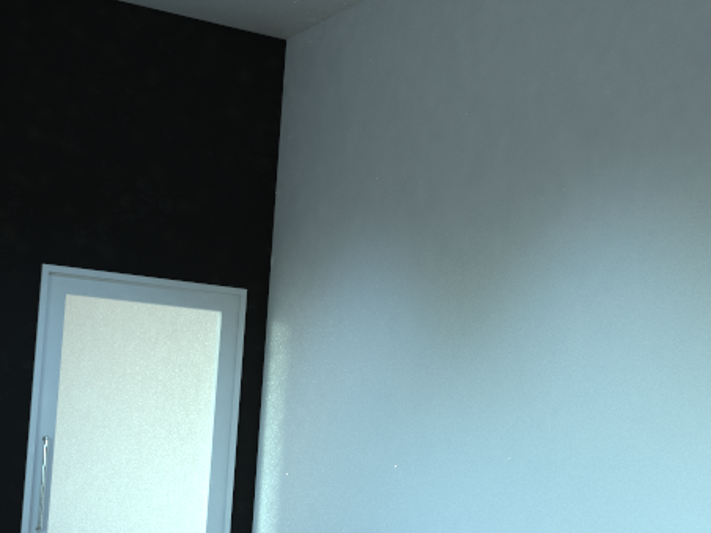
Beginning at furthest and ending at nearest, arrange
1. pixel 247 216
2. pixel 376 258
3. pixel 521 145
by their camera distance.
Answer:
pixel 247 216 → pixel 376 258 → pixel 521 145

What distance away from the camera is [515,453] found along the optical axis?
599 cm

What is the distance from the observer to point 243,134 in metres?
8.55

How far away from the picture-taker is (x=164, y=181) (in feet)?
27.2

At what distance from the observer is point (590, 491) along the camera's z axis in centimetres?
548

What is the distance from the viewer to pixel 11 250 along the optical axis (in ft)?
25.8

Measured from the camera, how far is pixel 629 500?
525 centimetres

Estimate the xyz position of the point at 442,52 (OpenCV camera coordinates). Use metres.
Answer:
(0.44, -1.05, 7.00)

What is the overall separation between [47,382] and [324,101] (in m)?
2.21

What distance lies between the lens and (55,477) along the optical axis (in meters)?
7.88

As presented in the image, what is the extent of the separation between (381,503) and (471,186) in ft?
5.50

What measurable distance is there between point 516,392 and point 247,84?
331 centimetres

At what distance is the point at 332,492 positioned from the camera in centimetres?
748

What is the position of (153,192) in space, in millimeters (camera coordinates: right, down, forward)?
(-1148, -416, 8262)

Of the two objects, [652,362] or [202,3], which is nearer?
[652,362]

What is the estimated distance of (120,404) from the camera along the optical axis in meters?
8.09

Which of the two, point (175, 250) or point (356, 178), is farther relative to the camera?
point (175, 250)

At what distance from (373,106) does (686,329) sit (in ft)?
9.69

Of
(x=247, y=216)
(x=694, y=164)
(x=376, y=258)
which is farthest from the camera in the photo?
(x=247, y=216)

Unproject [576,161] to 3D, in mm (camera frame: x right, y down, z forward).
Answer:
(930, -445, 5859)

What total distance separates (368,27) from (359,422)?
7.09 feet

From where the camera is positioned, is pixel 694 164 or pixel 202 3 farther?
pixel 202 3

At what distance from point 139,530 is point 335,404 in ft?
4.74
